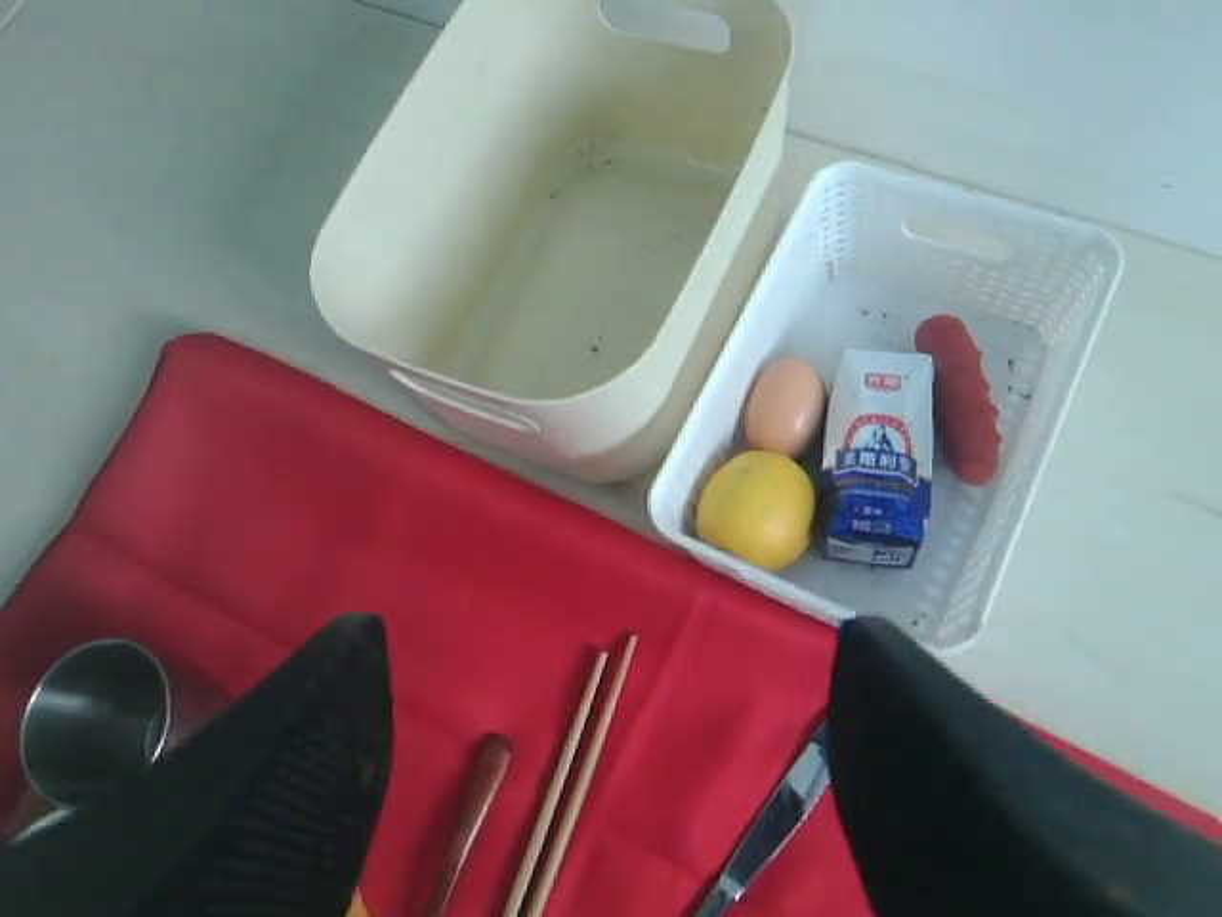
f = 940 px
From the image, estimate how long the basket at pixel column 884, row 249 really is. Give it in mm.
=> 217 mm
Tell me if the basket at pixel column 884, row 249 would slide into a 100 mm opening without touching the sides.
=> No
Distance of the basket at pixel column 884, row 249 from the lens in mm?
=> 512 mm
